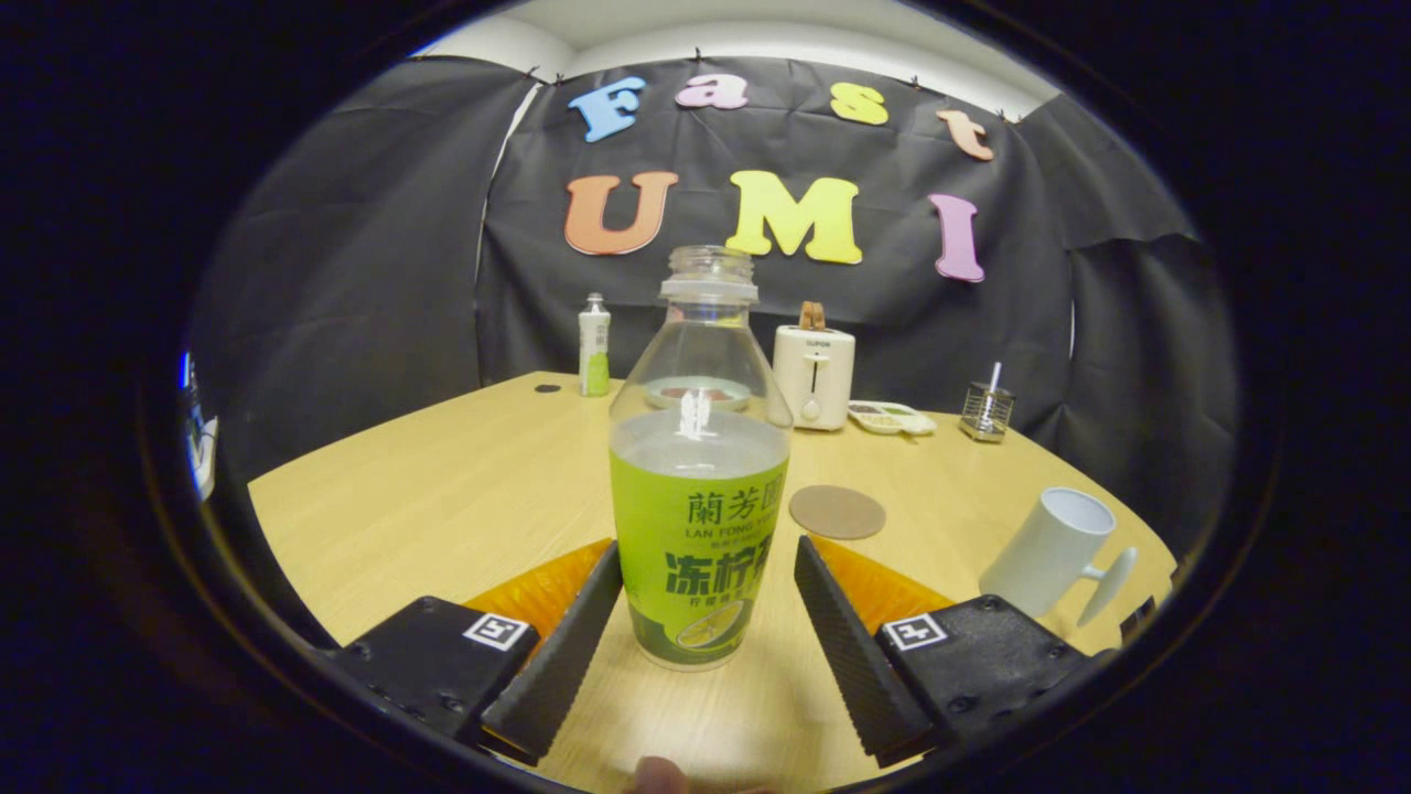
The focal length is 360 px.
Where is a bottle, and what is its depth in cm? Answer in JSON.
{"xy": [702, 420], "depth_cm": 9.5}
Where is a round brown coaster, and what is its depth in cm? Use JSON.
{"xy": [835, 511], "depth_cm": 28.8}
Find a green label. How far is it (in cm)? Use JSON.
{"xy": [692, 522], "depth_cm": 9.4}
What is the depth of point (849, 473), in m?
0.371
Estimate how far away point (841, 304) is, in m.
0.771
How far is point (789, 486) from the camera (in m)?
0.335
